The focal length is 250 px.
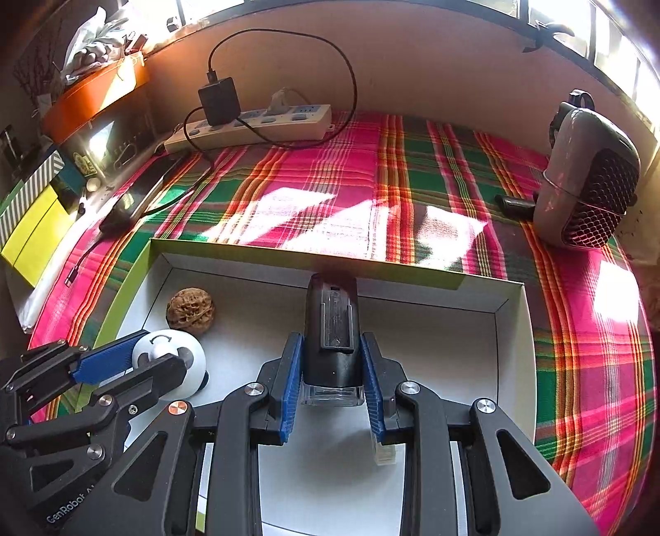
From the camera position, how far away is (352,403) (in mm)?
103

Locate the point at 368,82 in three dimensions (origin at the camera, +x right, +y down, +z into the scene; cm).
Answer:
(5.9, -28.8, 29.3)

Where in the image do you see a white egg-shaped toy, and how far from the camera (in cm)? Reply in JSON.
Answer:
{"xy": [194, 355], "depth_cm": 11.9}

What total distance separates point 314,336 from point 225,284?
83 mm

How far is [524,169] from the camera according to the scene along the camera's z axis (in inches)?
9.41

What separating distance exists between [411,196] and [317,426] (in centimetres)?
18.7

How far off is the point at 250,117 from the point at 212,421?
1.159ft

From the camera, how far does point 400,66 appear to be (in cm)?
25.9

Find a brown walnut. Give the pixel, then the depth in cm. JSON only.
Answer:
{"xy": [191, 316], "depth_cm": 12.7}

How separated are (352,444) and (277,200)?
190 millimetres

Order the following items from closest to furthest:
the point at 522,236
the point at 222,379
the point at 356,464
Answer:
the point at 356,464 → the point at 222,379 → the point at 522,236

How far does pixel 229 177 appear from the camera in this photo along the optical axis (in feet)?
0.792

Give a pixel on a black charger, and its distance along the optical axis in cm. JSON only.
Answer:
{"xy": [220, 102], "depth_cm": 26.0}

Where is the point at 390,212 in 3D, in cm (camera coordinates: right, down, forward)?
(4.9, -5.0, 19.1)

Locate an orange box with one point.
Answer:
(95, 99)

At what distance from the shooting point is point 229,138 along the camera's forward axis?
28.2cm

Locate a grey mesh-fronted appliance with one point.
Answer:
(586, 177)

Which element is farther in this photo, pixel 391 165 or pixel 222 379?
pixel 391 165

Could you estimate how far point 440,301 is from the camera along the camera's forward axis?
0.447 ft

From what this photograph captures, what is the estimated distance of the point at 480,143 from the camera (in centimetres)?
27.3

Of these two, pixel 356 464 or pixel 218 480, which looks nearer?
pixel 218 480

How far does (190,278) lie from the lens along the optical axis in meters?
0.167
